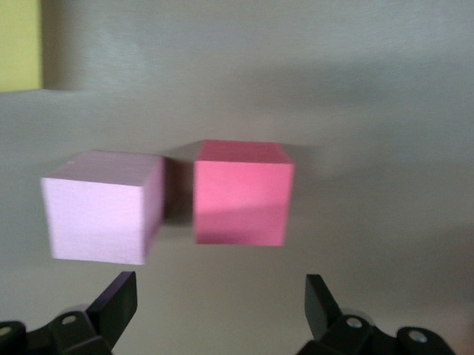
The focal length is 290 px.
Q: To aim at the pink cube at pixel (100, 208), where should the TCP go, across and up or down?
A. 7.7 centimeters to the right and 4.3 centimeters up B. 7.7 centimeters to the left and 4.3 centimeters up C. 7.7 centimeters to the right and 4.3 centimeters down D. 7.7 centimeters to the left and 4.3 centimeters down
A: B
Q: What's the approach distance from the fingertips to the pink cube at pixel (100, 208)?
A. 3.9 centimeters B. 1.8 centimeters
A: B
